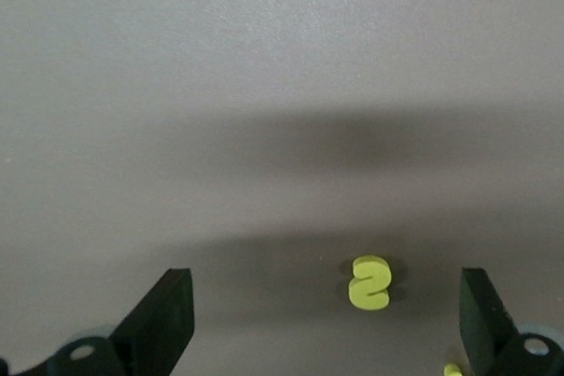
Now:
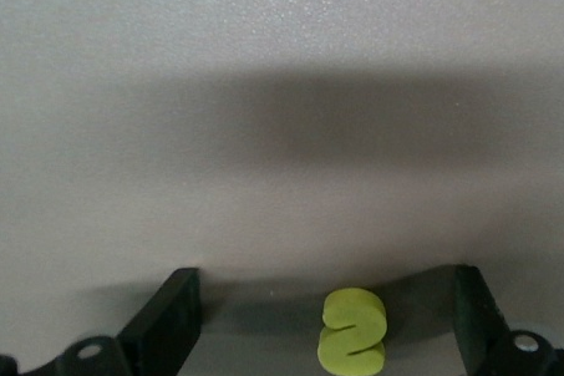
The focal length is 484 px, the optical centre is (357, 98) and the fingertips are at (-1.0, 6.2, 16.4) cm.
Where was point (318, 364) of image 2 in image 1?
[346, 303]
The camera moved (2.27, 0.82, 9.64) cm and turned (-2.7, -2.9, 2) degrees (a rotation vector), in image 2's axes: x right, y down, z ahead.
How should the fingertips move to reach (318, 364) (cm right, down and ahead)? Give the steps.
In image 1: (346, 303)
Lens distortion: small
With the camera's turn undone = (346, 303) rotated by (2.7, 2.9, -2) degrees = (377, 277)
Disparity in y = 277 - 364 = -87 px
Pixels from centre = 277 - 98 = 179 px
Depth = (focal length * move down - pixels from centre * move ahead) / disparity = (484 * 0.82 - 179 * 9.64) / (-87) = (396.88 - 1725.56) / (-87) = -1328.68 / (-87) = 15.3 cm
Right of the camera = (x - centre x) * depth / focal length = (318 - 357) * 15.3 / 484 = -1.2 cm
Down from the camera = (y - centre y) * depth / focal length = (364 - 98) * 15.3 / 484 = 8.4 cm
Offset = (right, down, depth) - fingertips = (-1.2, 8.4, 15.3) - (-1.0, 6.2, 16.4) = (-0.2, 2.2, -1.1) cm
If I closed now, would that point be between the fingertips? no
